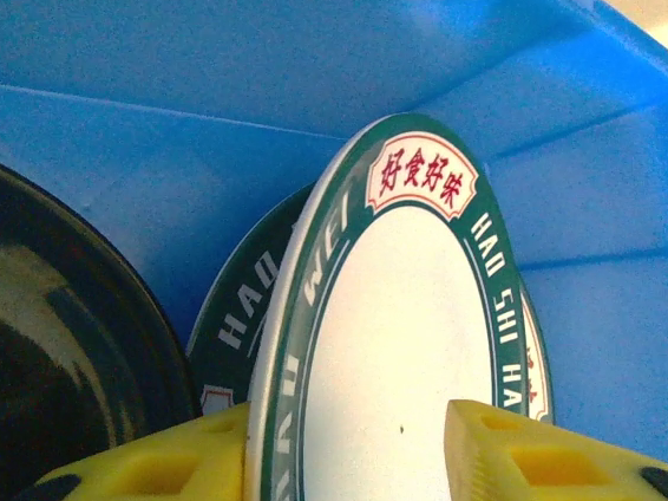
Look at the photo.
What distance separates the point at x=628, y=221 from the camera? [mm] I'd say 193mm.
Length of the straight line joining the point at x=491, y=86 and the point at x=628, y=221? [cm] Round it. Just about 9cm.
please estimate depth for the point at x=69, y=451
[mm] Around 101mm.
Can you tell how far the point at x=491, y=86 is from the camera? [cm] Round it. 15cm, roughly.
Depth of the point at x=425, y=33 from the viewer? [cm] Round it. It's 12cm away.
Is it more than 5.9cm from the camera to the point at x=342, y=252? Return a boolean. True
